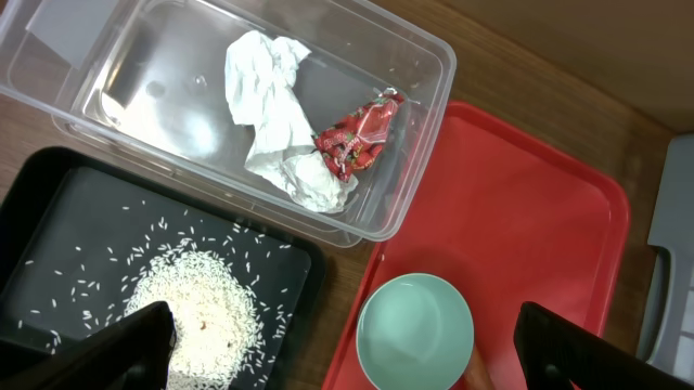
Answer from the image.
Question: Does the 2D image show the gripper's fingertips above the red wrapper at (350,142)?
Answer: No.

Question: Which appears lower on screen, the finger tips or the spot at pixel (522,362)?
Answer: The spot at pixel (522,362).

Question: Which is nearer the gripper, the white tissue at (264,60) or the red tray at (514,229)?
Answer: The white tissue.

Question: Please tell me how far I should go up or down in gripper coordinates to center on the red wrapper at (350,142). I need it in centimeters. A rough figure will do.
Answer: Down: 4 cm.

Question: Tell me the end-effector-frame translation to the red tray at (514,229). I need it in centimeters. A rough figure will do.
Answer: Right: 20 cm, down: 15 cm, forward: 29 cm.

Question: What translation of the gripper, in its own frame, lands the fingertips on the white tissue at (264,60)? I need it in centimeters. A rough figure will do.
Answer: Left: 8 cm, up: 4 cm, forward: 29 cm.

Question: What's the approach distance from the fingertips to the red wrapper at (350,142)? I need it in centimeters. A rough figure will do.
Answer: Roughly 27 cm.

